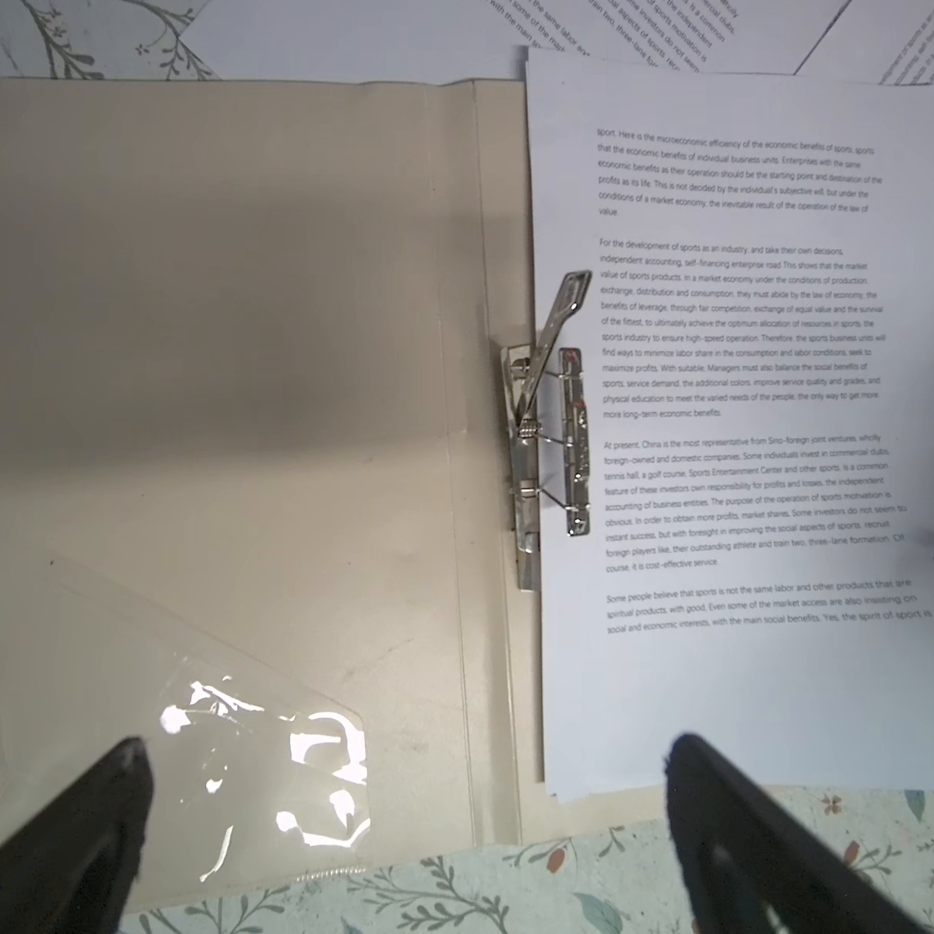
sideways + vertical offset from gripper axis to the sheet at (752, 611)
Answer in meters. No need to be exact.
Right: 0.16 m, down: 0.08 m.

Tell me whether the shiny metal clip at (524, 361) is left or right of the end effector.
Right.

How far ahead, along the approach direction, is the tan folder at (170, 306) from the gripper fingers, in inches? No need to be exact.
About 6 in.

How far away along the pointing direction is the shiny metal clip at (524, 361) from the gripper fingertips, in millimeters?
About 161 mm.

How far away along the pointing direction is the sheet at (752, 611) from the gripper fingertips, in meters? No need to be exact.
About 0.13 m.

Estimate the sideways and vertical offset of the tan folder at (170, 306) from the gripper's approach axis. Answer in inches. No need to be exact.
Left: 4 in, up: 2 in.

